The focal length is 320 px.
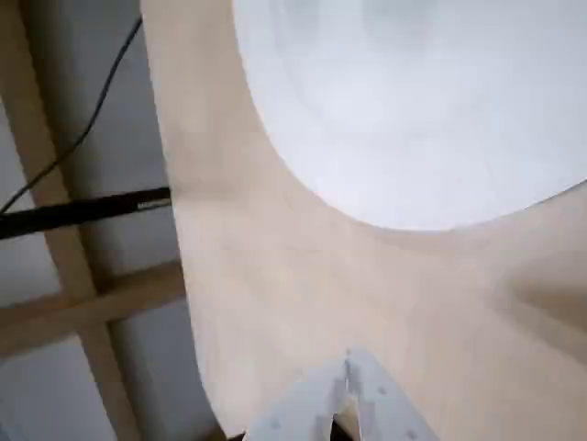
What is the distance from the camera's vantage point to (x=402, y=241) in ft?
0.433

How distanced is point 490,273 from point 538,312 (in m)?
0.017

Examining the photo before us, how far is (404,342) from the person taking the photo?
0.474 ft

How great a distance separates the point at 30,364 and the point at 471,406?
2.452 feet

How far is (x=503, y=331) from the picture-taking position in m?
0.110

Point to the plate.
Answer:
[414,110]

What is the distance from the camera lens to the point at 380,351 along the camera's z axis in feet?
0.517

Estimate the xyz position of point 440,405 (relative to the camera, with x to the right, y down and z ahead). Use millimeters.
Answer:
(74, 70, 137)

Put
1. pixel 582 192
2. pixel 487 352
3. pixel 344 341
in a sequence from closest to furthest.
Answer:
pixel 582 192
pixel 487 352
pixel 344 341

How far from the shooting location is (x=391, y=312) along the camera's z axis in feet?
0.481

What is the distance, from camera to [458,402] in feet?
0.426

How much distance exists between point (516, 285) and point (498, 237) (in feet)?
0.054

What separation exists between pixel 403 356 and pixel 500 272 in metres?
0.061

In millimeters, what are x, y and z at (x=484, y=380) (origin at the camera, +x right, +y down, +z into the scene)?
(81, 52, 119)

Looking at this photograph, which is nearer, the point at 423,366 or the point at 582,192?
the point at 582,192

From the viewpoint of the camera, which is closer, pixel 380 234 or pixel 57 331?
pixel 380 234

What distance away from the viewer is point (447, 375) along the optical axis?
131 millimetres

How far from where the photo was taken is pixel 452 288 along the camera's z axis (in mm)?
121
